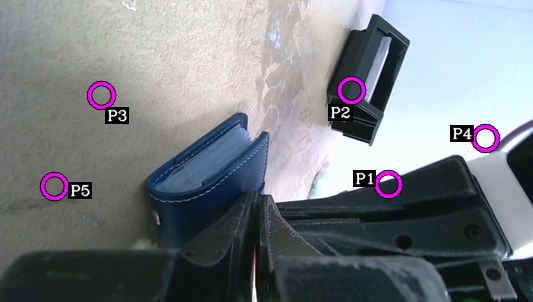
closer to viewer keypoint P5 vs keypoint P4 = keypoint P5
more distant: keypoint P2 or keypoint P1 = keypoint P2
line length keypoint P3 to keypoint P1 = 15.1 centimetres
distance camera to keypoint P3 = 7.9 centimetres
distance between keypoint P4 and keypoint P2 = 50.9 centimetres
